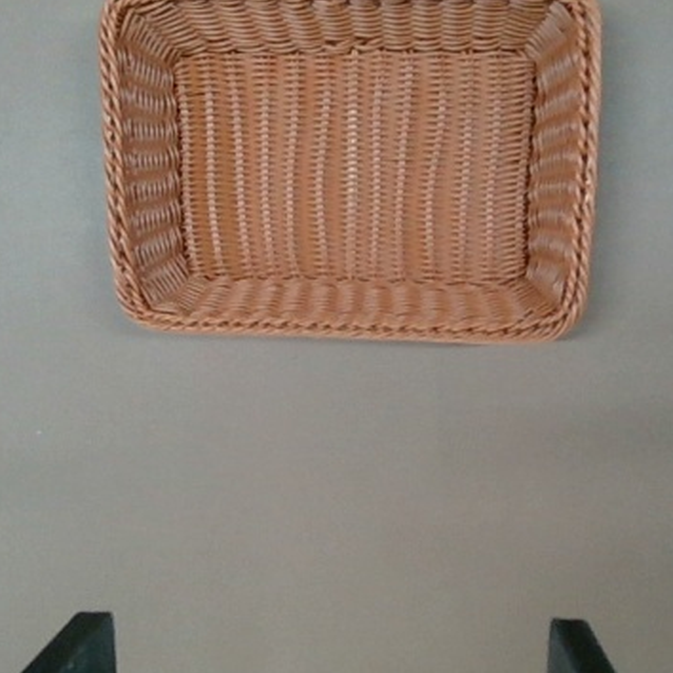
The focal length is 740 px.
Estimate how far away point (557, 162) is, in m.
0.528
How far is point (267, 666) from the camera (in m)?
0.663
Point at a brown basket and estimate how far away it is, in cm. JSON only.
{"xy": [346, 154], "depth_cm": 56.8}
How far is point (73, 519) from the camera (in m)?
0.651
